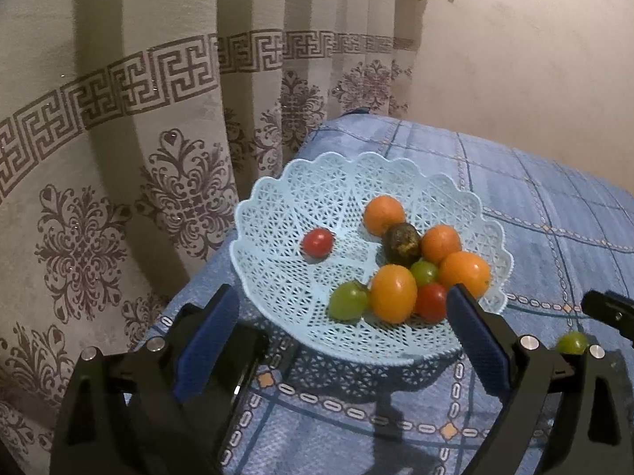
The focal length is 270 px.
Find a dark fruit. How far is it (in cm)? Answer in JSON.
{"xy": [400, 239], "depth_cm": 21.9}
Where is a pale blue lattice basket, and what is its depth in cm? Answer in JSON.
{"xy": [327, 191], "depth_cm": 27.3}
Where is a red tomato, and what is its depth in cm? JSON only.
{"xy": [430, 304], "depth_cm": 16.9}
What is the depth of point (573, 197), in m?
0.34
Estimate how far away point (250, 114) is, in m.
0.29
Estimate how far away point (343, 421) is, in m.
0.13
